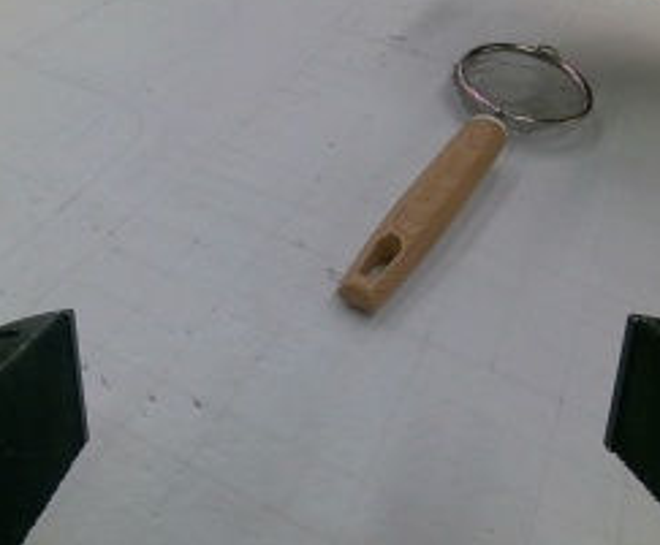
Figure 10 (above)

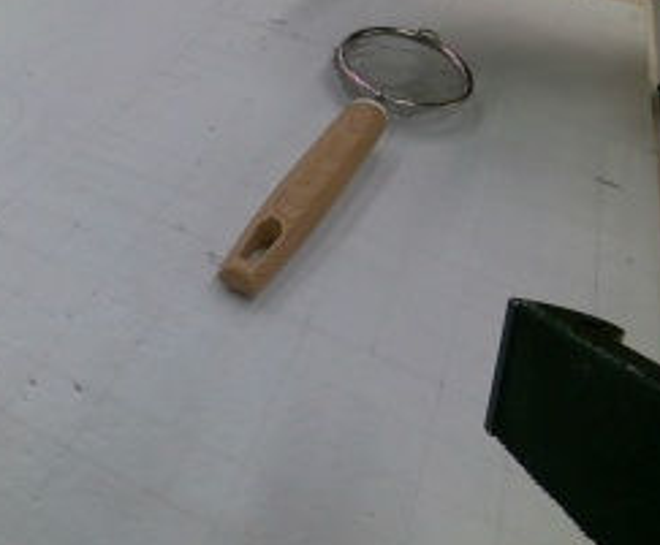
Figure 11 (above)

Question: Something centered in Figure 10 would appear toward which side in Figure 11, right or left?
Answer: left

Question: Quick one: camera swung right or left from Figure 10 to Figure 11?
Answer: right

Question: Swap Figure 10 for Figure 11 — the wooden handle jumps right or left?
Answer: left

